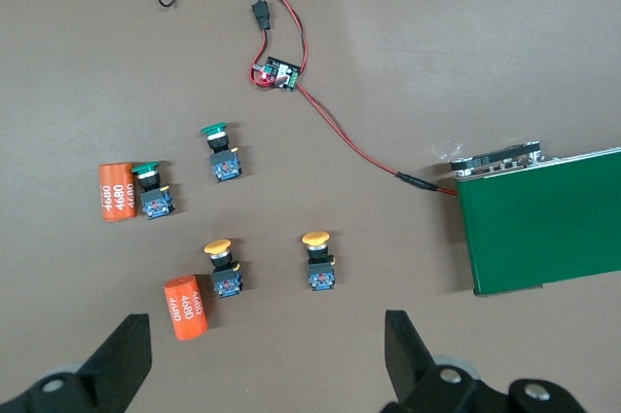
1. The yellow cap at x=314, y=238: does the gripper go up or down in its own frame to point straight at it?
Down
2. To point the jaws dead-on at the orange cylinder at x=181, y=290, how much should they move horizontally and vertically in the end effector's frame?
Left: 15.0 centimeters, down: 14.0 centimeters
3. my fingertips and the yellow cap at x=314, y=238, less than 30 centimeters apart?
No
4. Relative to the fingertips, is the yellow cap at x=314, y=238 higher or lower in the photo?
Higher
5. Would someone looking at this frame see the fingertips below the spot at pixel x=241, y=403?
No
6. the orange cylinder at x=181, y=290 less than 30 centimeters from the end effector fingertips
No
